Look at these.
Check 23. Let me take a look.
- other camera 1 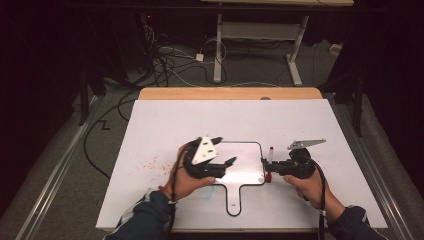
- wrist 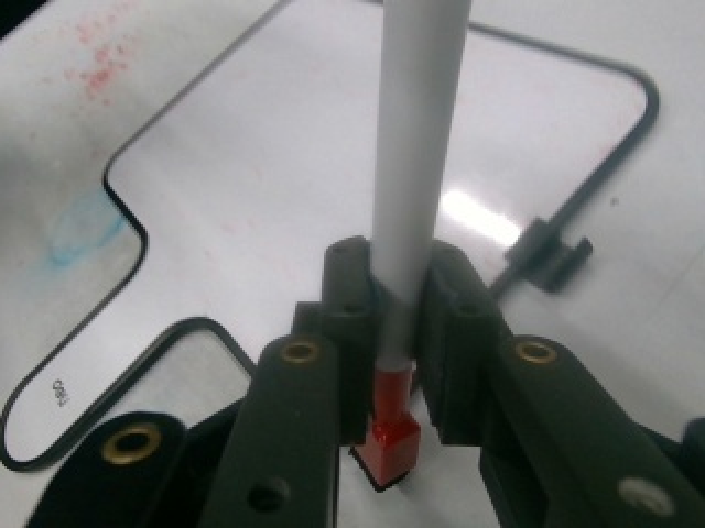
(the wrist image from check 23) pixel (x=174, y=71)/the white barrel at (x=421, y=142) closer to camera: The white barrel at (x=421, y=142).
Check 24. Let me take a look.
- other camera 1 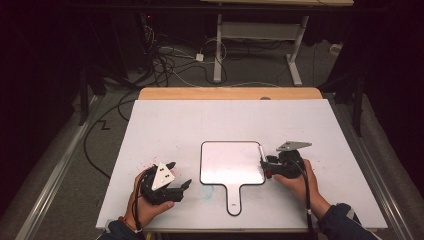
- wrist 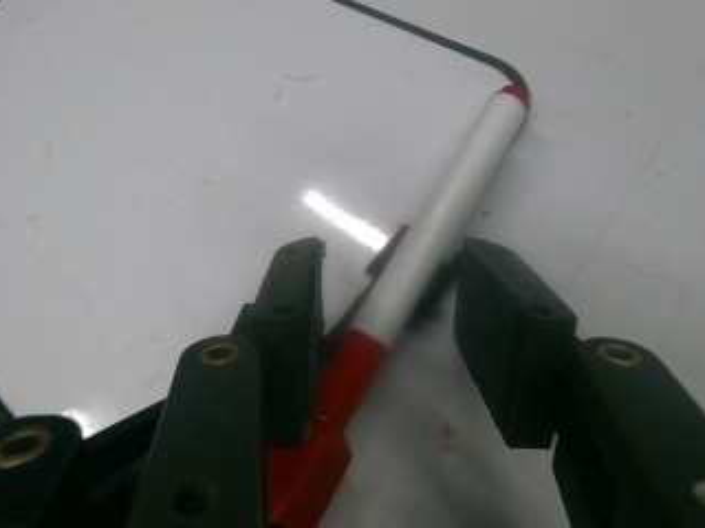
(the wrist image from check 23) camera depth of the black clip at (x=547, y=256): 14.0 centimeters.
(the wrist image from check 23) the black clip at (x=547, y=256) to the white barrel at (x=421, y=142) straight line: 8.7 centimeters.
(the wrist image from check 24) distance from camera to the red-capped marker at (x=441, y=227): 11.4 centimeters.
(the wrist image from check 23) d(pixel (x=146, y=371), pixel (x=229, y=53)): 17.5 centimeters.
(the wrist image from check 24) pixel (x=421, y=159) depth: 13.5 centimeters.
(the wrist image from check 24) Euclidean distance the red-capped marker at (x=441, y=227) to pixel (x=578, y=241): 3.7 centimeters.
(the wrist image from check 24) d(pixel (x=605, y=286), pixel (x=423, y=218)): 4.6 centimeters.
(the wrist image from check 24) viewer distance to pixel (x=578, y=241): 12.1 centimeters.
